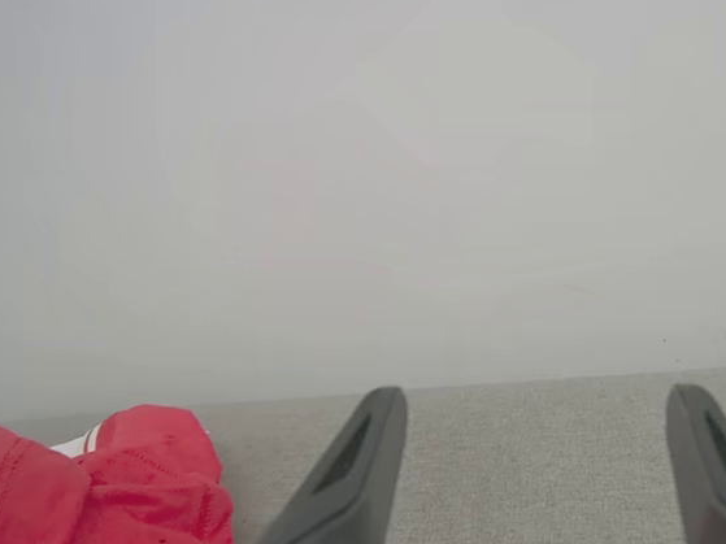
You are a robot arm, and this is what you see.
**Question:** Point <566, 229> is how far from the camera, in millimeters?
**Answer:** I'd estimate 591 mm.

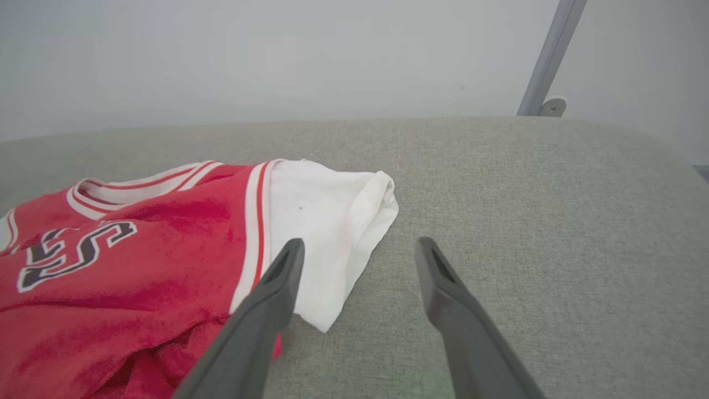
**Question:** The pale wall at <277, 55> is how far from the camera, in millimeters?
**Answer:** I'd estimate 425 mm.

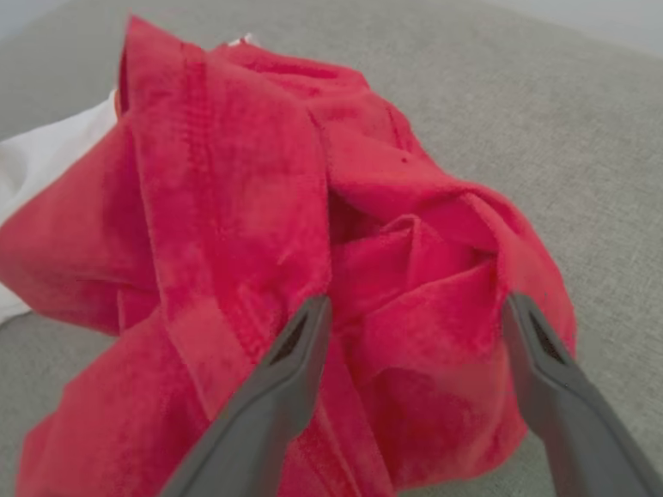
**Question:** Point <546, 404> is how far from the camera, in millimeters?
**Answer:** I'd estimate 73 mm.

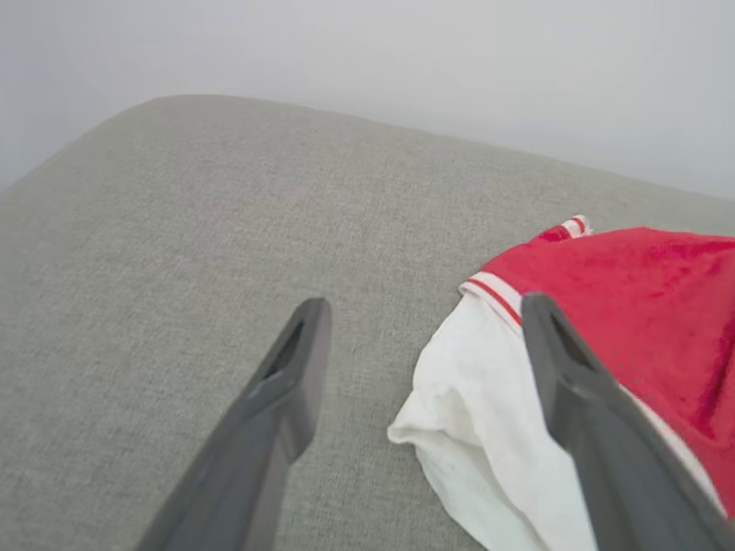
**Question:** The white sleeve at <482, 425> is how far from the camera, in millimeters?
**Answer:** I'd estimate 204 mm.

